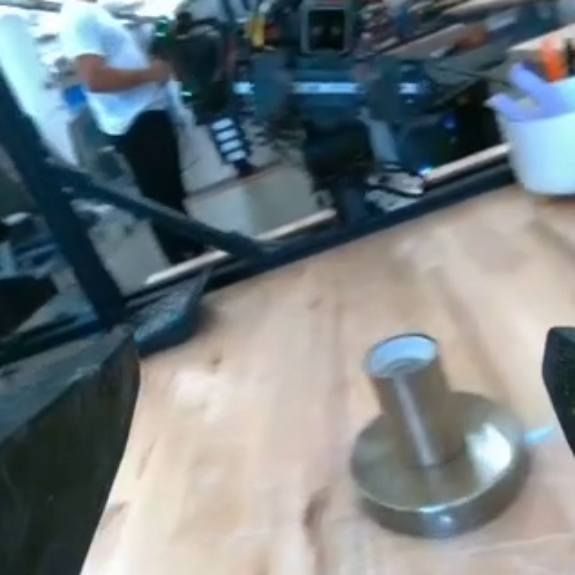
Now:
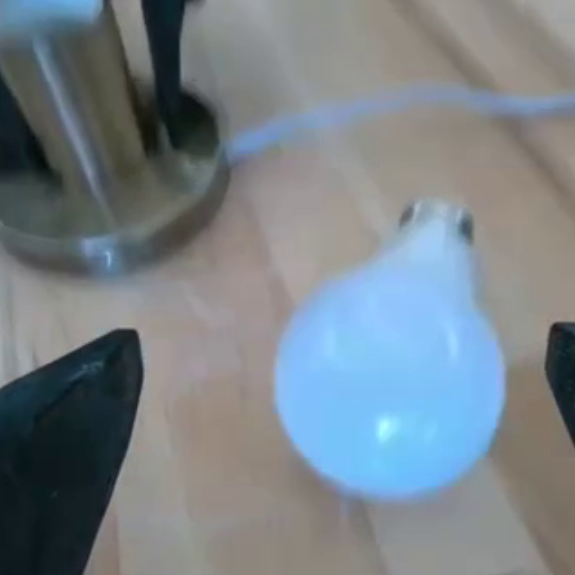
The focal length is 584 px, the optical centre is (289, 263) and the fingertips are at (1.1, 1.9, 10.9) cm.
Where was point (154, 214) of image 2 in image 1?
[473, 487]
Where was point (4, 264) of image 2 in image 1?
[369, 525]
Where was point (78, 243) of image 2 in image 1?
[422, 508]
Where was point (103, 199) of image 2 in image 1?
[437, 478]
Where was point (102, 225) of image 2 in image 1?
[437, 496]
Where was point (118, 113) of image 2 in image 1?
[446, 419]
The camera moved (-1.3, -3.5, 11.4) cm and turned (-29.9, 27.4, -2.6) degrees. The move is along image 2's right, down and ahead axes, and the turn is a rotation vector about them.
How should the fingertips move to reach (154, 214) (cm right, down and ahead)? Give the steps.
Same point in image 1: (473, 487)
Lens distortion: too large to triangulate
Depth by eye ≈ 20.6 cm
Right of the camera = (x - centre x) × depth / focal length = (154 - 289) × 20.6 / 584 = -4.8 cm
Down from the camera = (y - centre y) × depth / focal length = (214 - 263) × 20.6 / 584 = -1.7 cm
From the fingertips = (right, down, depth) - fingertips = (-4.8, -1.7, 20.6) - (1.1, 1.9, 10.9) = (-5.9, -3.6, 9.7) cm
If I closed now, would that point be between the fingertips? no
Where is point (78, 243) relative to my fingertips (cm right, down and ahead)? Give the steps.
Same point in image 1: (422, 508)
Lens distortion: small
Corrected for the turn = (422, 508) rotated by (29.9, -27.4, 2.6) degrees = (127, 184)
Shift in y = 184 - 243 = -59 px
Pixels from centre = 184 - 263 = -79 px
Depth = (focal length × move down - pixels from centre × move ahead) / shift = (584 × (-3.5) - (-79) × 11.4) / (-59) = (-2044 - (-900.6)) / (-59) = -1143.4 / (-59) = 19.4 cm
Right of the camera = (x - centre x) × depth / focal length = (78 - 289) × 19.4 / 584 = -7.0 cm
Down from the camera = (y - centre y) × depth / focal length = (243 - 263) × 19.4 / 584 = -0.7 cm
From the fingertips = (right, down, depth) - fingertips = (-7.0, -0.7, 19.4) - (1.1, 1.9, 10.9) = (-8.1, -2.6, 8.5) cm
If I closed now, would that point be between the fingertips? no
